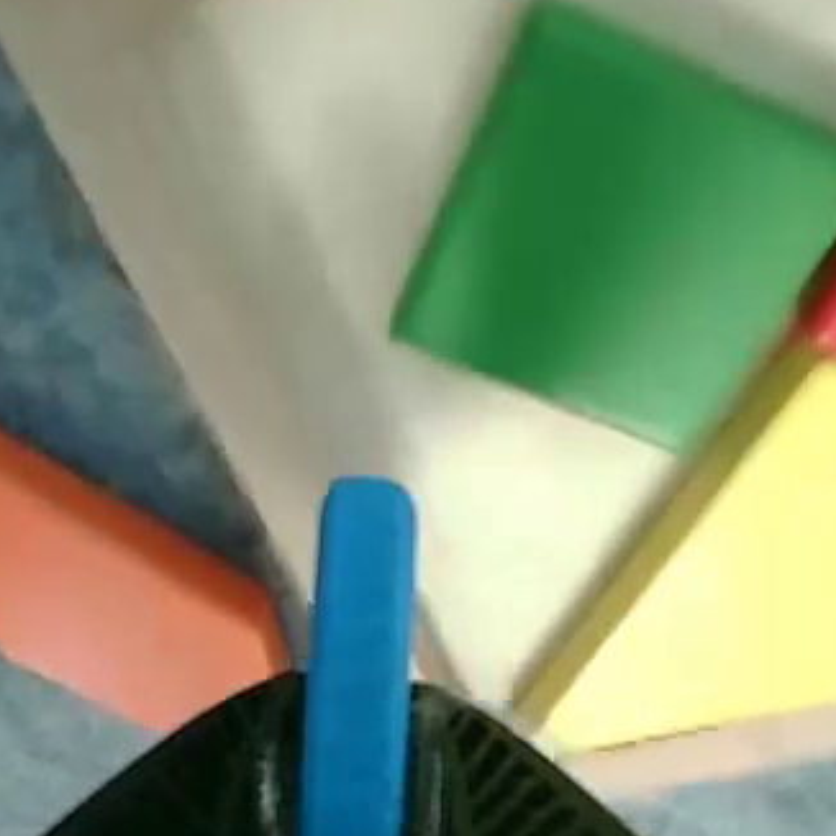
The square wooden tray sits 116 millimetres from the camera.
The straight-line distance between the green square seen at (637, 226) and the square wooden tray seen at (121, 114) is 53 millimetres.
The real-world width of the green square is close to 37 millimetres.
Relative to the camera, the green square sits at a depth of 114 millimetres.
